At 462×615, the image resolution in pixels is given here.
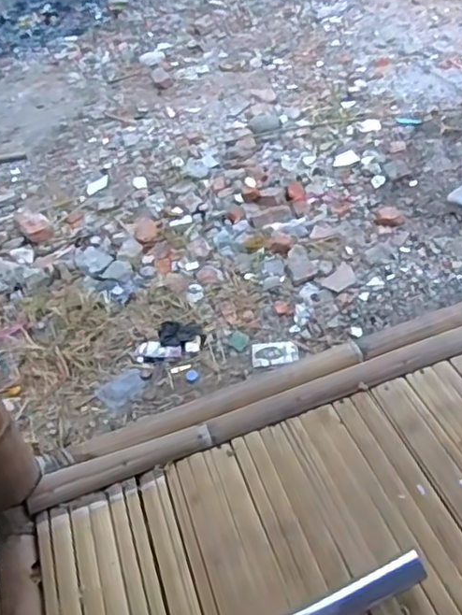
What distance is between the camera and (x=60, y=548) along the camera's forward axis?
0.647 m

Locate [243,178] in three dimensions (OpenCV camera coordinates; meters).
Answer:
(0.044, -0.437, 1.980)

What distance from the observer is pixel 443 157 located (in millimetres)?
1946

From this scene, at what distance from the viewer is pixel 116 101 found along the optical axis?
2508 mm

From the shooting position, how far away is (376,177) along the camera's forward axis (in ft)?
6.285

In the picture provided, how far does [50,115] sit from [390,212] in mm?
1521

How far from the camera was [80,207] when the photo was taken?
2.046 m

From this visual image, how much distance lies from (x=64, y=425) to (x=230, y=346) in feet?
1.509

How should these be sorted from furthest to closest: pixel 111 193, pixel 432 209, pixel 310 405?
pixel 111 193, pixel 432 209, pixel 310 405

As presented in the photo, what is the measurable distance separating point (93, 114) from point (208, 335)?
1317 mm

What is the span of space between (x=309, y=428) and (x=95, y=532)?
0.263m

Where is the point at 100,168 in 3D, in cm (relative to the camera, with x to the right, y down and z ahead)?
(-47.9, -51.4, 218.4)

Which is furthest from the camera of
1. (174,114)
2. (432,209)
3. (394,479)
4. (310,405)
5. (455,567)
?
(174,114)

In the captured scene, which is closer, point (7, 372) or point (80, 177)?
point (7, 372)

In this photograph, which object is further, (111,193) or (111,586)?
(111,193)

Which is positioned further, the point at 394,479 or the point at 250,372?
the point at 250,372

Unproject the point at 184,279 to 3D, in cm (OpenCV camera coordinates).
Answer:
(-13.6, -8.3, 174.8)

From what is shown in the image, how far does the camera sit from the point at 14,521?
2.213 feet

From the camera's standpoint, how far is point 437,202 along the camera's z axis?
71.25 inches

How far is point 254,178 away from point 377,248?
0.510 m

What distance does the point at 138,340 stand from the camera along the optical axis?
162.7 centimetres

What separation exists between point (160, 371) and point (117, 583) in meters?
0.958

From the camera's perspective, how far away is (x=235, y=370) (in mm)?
1537
